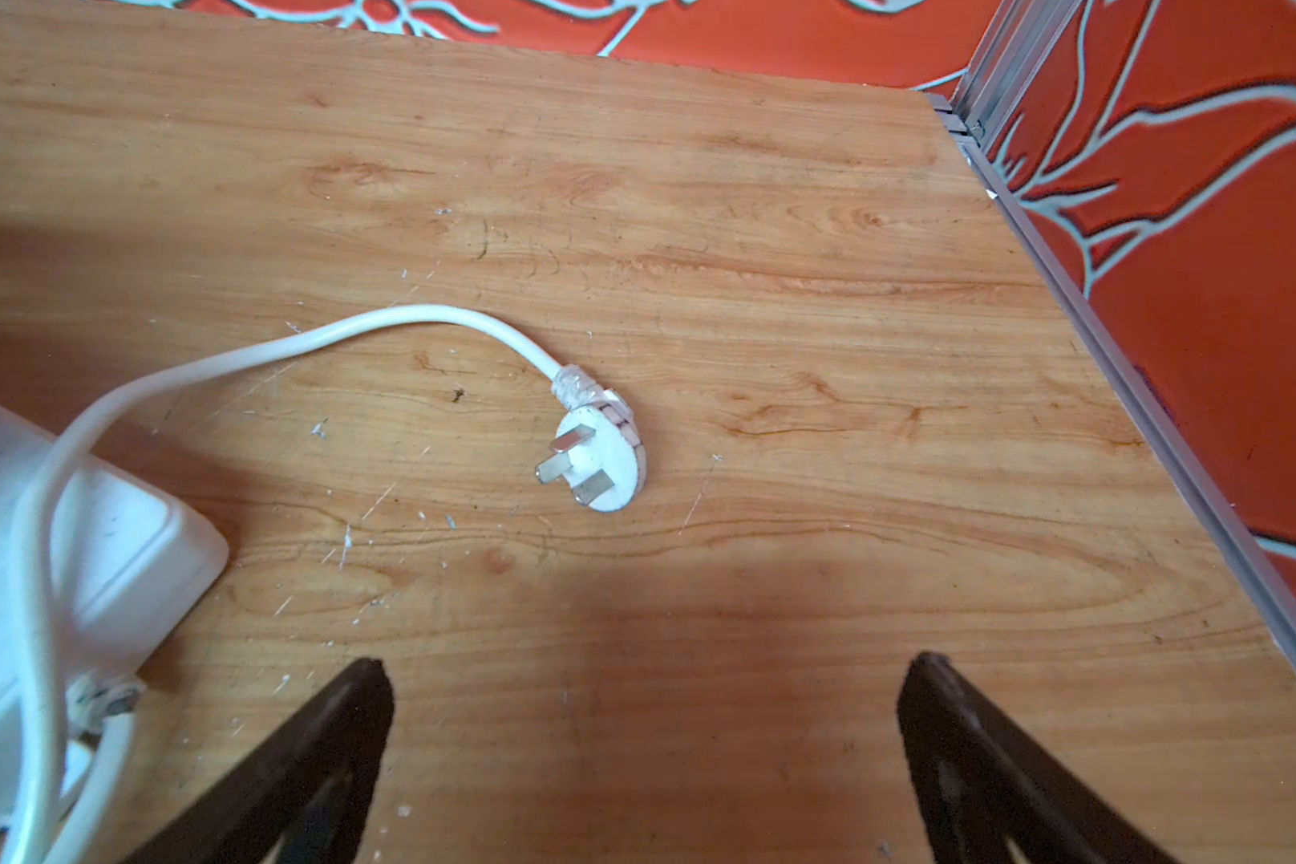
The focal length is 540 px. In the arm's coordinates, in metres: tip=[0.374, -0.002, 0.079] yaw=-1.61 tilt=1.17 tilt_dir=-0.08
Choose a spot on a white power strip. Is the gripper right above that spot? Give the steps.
White power strip: at (142, 555)
Spot straight below the gripper: (618, 743)
Gap right in the picture ≈ -0.119 m
Gap up in the picture ≈ 0.032 m
Picture right, in the arm's axes = (cos(yaw), sin(yaw)) = (cos(-1.61), sin(-1.61)) = (-0.039, -0.999)
Picture up, in the arm's axes = (-sin(yaw), cos(yaw)) = (0.999, -0.039)
Move = gap right × picture right + gap up × picture up = -0.119 × (-0.039, -0.999) + 0.032 × (0.999, -0.039) = (0.037, 0.118) m
Target = tip + move = (0.374, -0.002) + (0.037, 0.118) = (0.411, 0.116) m
Length of the move = √(0.037² + 0.118²) = 0.124 m
Lined up (within 0.02 m)? 0.124 ≥ 0.02, so no
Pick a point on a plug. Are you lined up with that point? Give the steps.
Plug: at (596, 458)
Spot straight below the gripper: (618, 743)
Gap right in the picture ≈ -0.010 m
Gap up in the picture ≈ 0.070 m
Picture right, in the arm's axes = (cos(yaw), sin(yaw)) = (cos(-1.61), sin(-1.61)) = (-0.039, -0.999)
Picture up, in the arm's axes = (-sin(yaw), cos(yaw)) = (0.999, -0.039)
Move = gap right × picture right + gap up × picture up = -0.010 × (-0.039, -0.999) + 0.070 × (0.999, -0.039) = (0.070, 0.007) m
Target = tip + move = (0.374, -0.002) + (0.070, 0.007) = (0.444, 0.005) m
Length of the move = √(0.070² + 0.007²) = 0.070 m
Lined up (within 0.02 m)? 0.070 ≥ 0.02, so no
